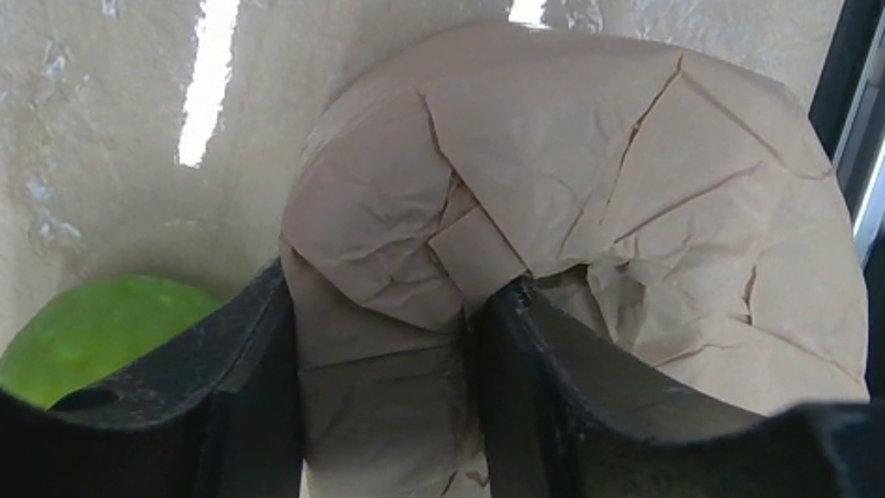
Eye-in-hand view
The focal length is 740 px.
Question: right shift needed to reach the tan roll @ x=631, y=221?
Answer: Yep

